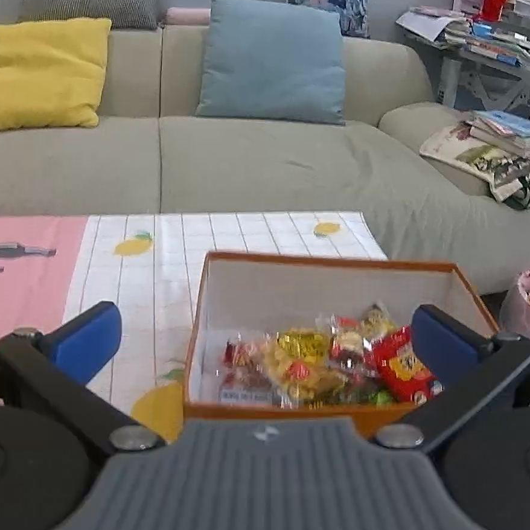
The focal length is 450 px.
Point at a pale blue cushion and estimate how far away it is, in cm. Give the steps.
Location: (273, 58)
Opposite edges: (204, 54), (344, 73)
Apparent size = sqrt((344 - 204)**2 + (73 - 54)**2) = 141 px
Physical size ~ 43.8 cm
Distance = focal length * physical size / apparent size = 450 * 43.8 / 141 = 139.8 cm
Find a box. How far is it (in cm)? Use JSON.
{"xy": [249, 293], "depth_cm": 50.5}
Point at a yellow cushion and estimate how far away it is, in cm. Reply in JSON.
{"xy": [38, 75], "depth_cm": 112.1}
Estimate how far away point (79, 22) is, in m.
1.227
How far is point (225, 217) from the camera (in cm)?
80.4
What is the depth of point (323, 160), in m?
1.047
